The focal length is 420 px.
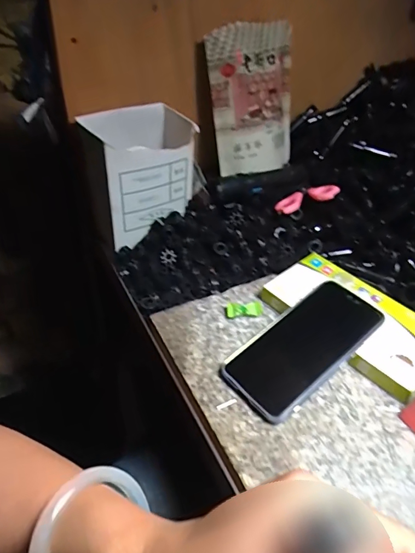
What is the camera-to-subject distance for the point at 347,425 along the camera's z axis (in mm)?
361

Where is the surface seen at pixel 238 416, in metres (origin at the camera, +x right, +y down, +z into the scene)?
(0.027, 0.121, 0.364)

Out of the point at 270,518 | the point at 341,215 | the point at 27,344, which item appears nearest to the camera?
the point at 270,518

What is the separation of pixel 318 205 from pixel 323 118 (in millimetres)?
202

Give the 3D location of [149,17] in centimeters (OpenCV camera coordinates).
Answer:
(-6.9, -30.7, 50.0)

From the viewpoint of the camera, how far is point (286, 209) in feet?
1.834

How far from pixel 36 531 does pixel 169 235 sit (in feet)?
1.235

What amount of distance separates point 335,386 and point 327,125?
1.526 ft

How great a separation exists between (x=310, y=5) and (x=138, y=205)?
39.6cm

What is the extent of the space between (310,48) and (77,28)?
39.8cm

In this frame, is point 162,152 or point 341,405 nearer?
point 341,405

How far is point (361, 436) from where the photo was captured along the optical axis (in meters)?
0.354

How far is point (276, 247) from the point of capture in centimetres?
53.8

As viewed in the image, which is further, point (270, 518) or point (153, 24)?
point (153, 24)

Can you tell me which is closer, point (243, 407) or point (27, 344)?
point (243, 407)

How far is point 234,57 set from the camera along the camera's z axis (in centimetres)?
53.8

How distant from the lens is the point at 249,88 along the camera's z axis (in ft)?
1.811

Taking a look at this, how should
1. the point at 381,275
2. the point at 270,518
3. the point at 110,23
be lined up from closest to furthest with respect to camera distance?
1. the point at 270,518
2. the point at 110,23
3. the point at 381,275

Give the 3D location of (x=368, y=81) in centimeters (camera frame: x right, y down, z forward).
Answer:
(27.3, -33.2, 71.6)

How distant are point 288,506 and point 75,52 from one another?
524 millimetres

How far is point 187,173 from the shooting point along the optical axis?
0.542 m

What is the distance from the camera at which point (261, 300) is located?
1.560 feet

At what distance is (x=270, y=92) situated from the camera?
0.576 m
